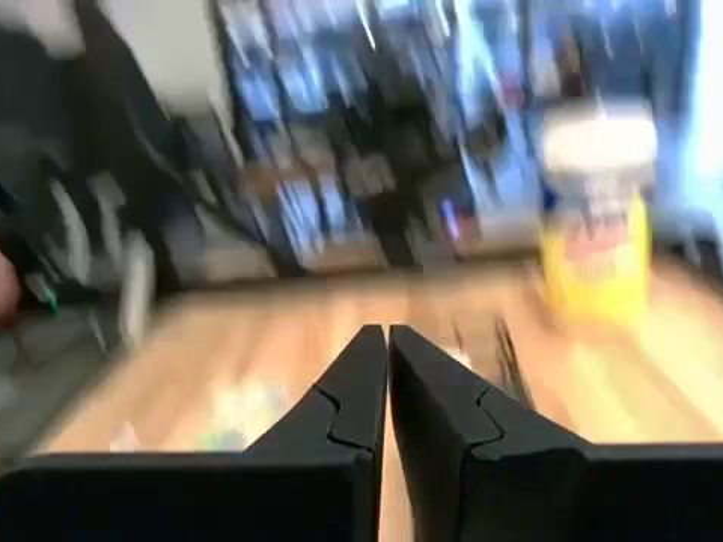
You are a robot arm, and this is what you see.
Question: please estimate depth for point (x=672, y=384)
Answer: approx. 44 centimeters

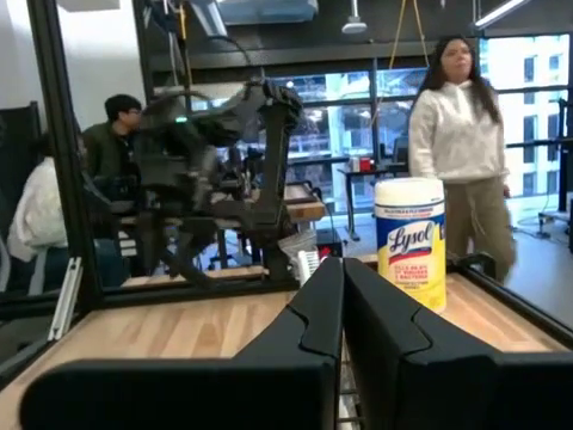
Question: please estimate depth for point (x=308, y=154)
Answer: approx. 456 centimeters

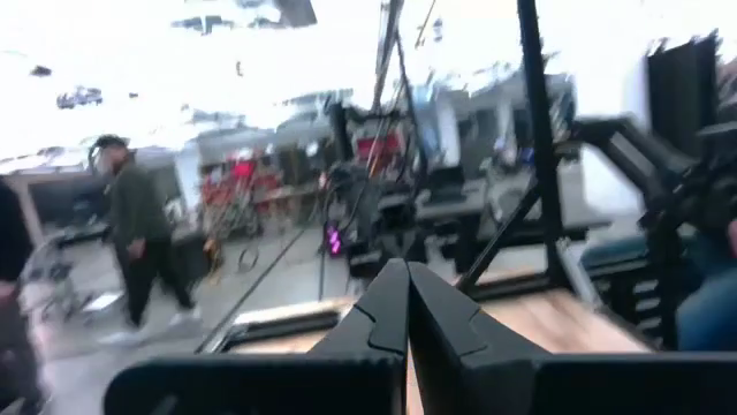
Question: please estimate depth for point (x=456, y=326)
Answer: approx. 7 centimeters

